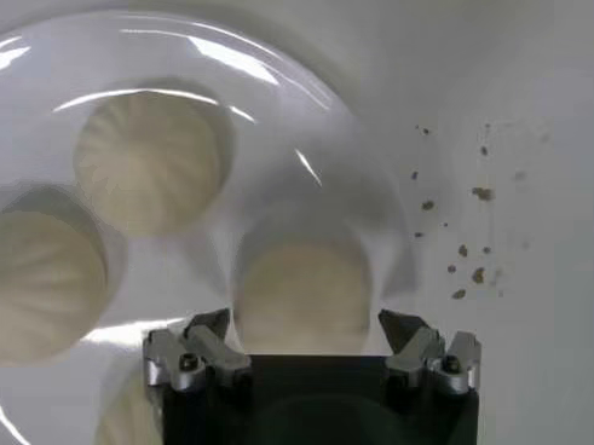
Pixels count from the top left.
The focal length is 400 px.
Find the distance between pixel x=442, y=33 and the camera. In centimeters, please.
26.8 cm

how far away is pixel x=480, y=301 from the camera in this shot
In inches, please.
10.6 in

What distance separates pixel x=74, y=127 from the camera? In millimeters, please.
221 mm

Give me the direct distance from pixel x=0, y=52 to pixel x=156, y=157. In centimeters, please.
9.6 cm

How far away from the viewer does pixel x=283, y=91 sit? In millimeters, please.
229 mm

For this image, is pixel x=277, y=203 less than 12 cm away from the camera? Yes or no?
No

